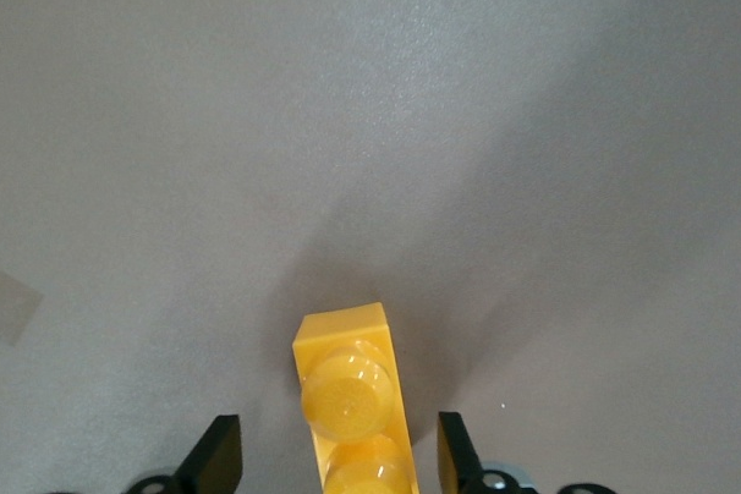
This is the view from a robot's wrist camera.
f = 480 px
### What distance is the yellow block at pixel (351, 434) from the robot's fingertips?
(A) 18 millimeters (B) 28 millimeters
(B) 28 millimeters

